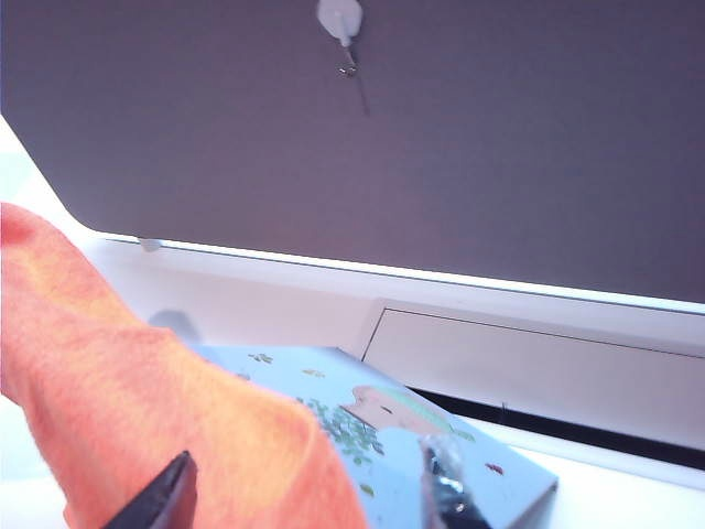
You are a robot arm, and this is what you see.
> Along the tool's pointing axis, how far past the tip is the small hook at 339,22? Round it. Say it as you would aloud.
Twelve inches.
